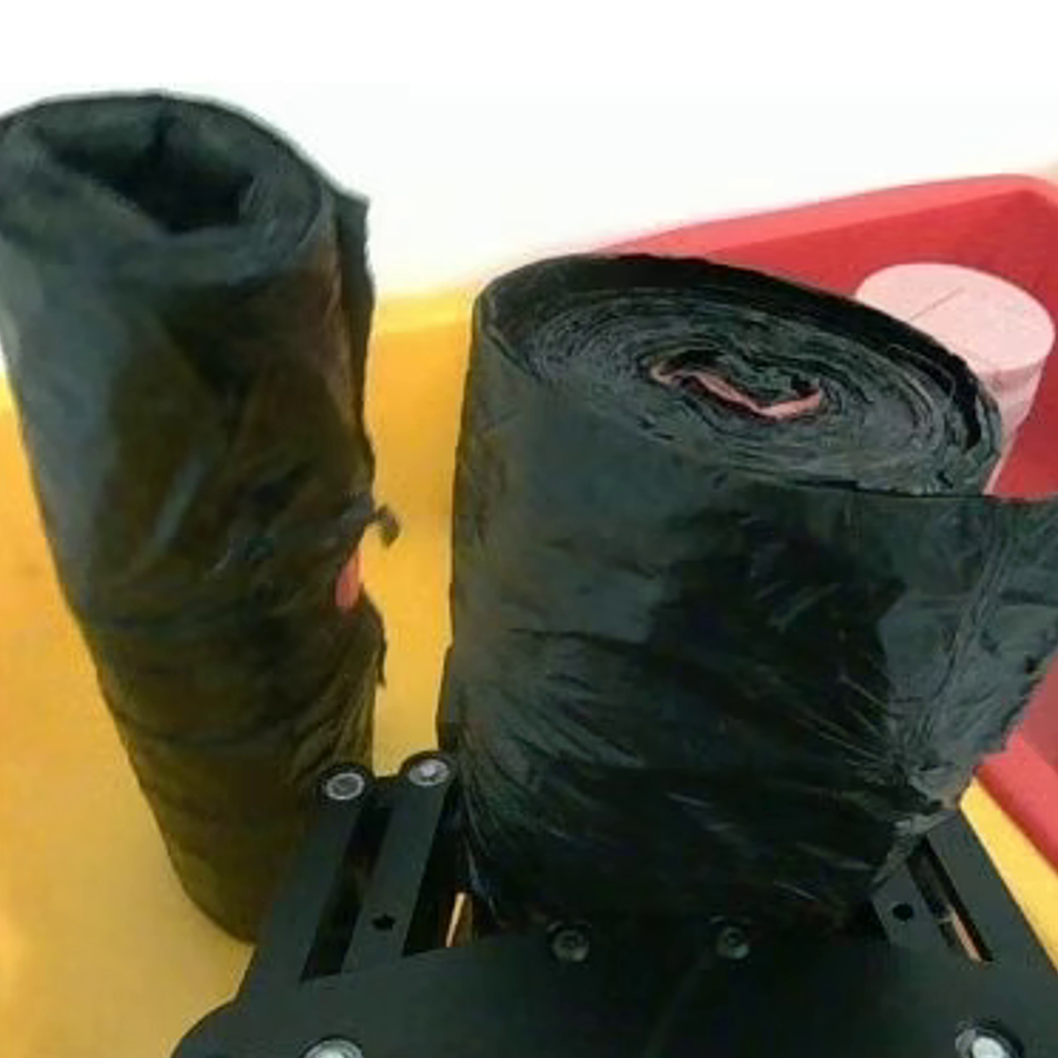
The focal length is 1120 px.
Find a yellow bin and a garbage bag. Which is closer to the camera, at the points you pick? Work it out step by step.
Yellow bin: at (12, 959), depth ≈ 23.1 cm
Garbage bag: at (172, 257), depth ≈ 13.5 cm
Compare the depths: 13.5 < 23.1
Closer: garbage bag
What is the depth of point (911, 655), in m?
0.094
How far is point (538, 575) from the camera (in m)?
0.099
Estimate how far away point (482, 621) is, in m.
0.109
